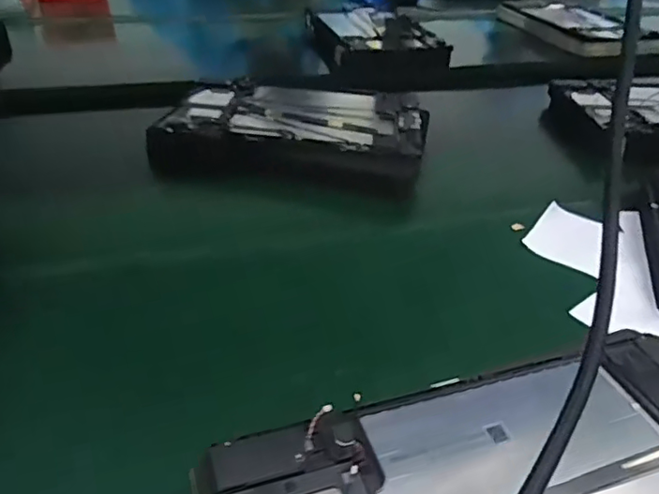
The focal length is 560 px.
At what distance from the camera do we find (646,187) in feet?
1.464

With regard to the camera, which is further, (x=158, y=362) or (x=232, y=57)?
(x=232, y=57)

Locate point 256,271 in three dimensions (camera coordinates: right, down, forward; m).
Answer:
(-0.068, 0.023, 0.516)

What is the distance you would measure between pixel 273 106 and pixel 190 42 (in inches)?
31.73

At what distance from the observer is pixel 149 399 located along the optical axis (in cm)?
43.3

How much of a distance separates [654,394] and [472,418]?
90mm

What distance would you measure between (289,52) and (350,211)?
0.919 meters

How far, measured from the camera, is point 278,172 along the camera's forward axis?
50.5cm

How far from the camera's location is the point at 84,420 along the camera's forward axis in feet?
1.265

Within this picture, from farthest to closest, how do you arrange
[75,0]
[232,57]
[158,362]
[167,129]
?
[232,57]
[75,0]
[167,129]
[158,362]

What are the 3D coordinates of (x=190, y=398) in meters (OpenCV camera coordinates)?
(-0.115, 0.125, 0.458)

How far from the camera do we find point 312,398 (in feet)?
1.652

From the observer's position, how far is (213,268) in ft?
1.632

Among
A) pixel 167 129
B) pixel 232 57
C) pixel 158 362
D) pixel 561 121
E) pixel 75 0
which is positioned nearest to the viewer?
pixel 158 362

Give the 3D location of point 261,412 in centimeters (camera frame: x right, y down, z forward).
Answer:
(-6.0, 14.5, 48.7)

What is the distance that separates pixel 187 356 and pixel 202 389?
0.101 feet

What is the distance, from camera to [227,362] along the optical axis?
19.15 inches

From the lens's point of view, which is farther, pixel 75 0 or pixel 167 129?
pixel 75 0

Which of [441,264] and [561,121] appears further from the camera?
[561,121]

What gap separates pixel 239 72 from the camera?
4.304ft

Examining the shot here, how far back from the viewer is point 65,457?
14.33 inches

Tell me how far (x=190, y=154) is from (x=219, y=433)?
0.799 feet

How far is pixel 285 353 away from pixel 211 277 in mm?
97
